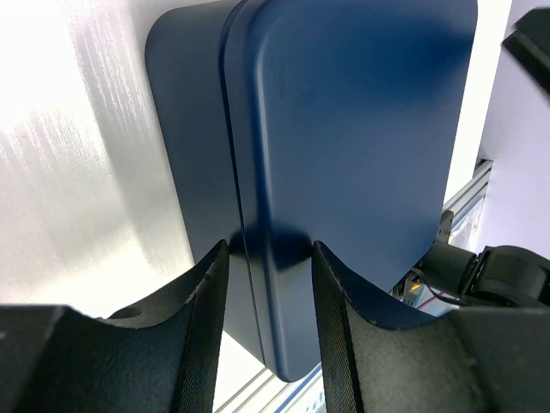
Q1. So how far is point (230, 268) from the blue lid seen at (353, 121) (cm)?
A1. approximately 8.2 cm

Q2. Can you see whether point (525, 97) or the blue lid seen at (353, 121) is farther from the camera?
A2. point (525, 97)

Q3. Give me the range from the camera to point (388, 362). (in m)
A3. approximately 0.054 m

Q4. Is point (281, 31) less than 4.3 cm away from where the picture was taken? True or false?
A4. false

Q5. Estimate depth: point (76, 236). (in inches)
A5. approximately 5.4 in

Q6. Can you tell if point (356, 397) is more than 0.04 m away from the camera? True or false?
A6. true

